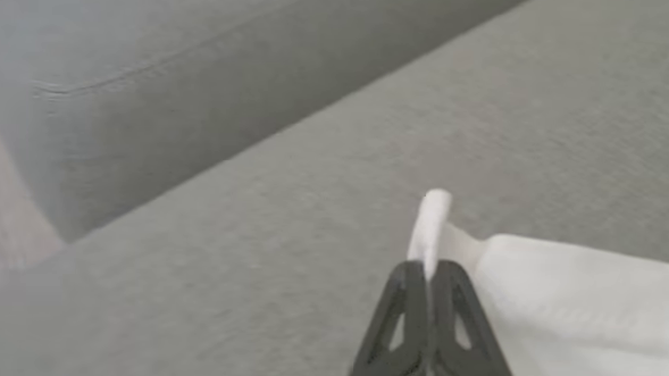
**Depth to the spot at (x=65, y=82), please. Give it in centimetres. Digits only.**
36.4

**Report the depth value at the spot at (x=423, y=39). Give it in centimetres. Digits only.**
40.9

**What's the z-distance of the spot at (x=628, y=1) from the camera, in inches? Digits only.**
9.7

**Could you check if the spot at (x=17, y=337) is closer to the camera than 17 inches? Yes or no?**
yes

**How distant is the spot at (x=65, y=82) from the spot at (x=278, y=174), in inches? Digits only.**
8.2

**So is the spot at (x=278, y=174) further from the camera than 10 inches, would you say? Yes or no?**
no

